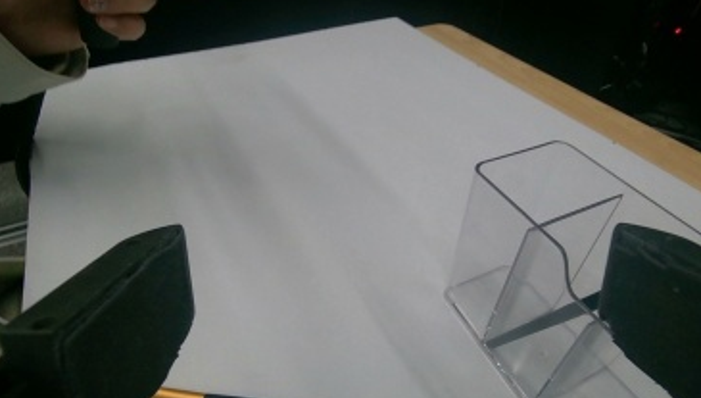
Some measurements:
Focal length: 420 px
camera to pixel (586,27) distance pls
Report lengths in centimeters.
Roughly 140.3 centimeters.
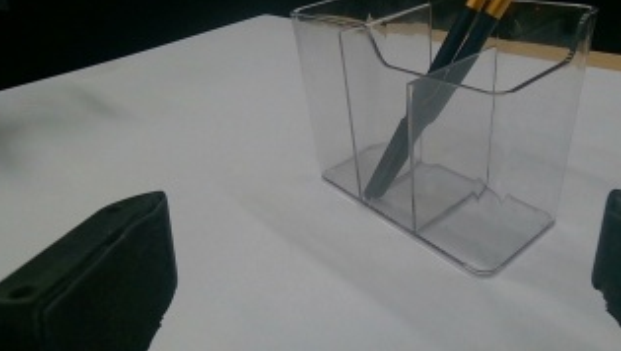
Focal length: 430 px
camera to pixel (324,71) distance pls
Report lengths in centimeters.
Roughly 21.6 centimeters.
